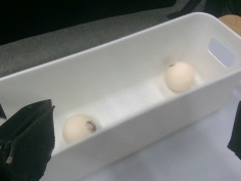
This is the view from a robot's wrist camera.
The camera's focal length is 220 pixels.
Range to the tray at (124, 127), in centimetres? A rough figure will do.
19
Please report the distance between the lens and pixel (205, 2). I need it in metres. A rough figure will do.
1.48
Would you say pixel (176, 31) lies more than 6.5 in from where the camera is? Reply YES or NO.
YES.
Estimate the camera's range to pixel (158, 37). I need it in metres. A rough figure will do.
0.27
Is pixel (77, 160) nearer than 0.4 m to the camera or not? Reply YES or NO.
YES.
